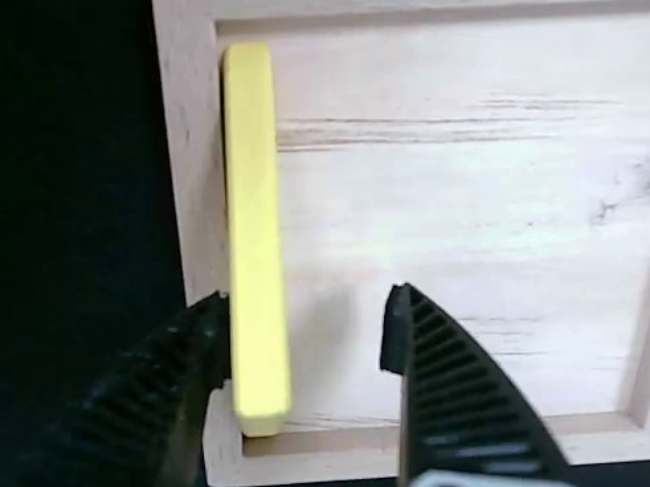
Prompt: Estimate the camera's range to point (x=347, y=342).
Response: 15.4 cm

Prompt: Estimate the camera's range to point (x=4, y=148).
Response: 12.0 cm

Prompt: Estimate the camera's range to point (x=200, y=318).
Response: 11.9 cm

Prompt: Estimate the camera's range to point (x=110, y=290).
Response: 13.7 cm

Prompt: Estimate the camera's range to point (x=630, y=258).
Response: 15.5 cm

Prompt: Estimate the camera's range to point (x=48, y=410).
Response: 15.2 cm

Prompt: Can you measure point (x=4, y=148) to point (x=644, y=57)?
Response: 13.6 cm

